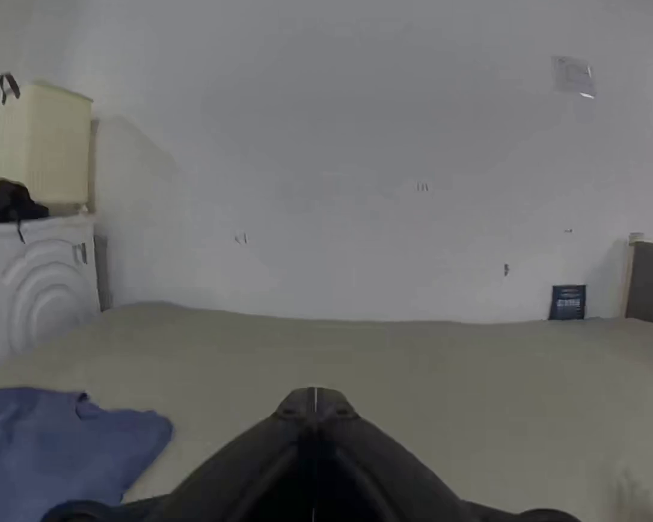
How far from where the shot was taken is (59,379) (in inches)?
22.32

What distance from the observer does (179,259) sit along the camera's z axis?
49.12 inches

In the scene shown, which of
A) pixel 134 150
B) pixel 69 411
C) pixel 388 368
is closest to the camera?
pixel 69 411

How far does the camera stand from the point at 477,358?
81.9cm

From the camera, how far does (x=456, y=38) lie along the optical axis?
1.036m

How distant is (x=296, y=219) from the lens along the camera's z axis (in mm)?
1186

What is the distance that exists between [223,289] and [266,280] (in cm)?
17.4

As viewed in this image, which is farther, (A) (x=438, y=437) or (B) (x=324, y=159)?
(B) (x=324, y=159)

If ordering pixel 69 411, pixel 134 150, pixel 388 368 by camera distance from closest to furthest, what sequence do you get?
1. pixel 69 411
2. pixel 388 368
3. pixel 134 150

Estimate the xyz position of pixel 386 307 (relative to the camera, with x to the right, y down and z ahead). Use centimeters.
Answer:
(21.3, 16.4, 119.9)

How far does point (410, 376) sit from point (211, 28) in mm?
1408

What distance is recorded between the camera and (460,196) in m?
1.124

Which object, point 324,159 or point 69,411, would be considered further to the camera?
point 324,159

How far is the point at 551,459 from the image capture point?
40.8 cm

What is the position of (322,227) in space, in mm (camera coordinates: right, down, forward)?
(-13, -116, 1181)

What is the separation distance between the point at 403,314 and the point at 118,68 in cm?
158.4

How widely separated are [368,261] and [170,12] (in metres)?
1.343

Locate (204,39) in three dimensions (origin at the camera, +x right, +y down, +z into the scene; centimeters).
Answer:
(-48.2, -88.2, 111.5)

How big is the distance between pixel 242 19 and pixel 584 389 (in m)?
1.612

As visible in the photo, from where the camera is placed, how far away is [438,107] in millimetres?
1086

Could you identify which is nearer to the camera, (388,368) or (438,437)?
(438,437)

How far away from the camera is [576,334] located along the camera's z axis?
3.014 ft

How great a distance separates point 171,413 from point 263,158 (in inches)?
35.46
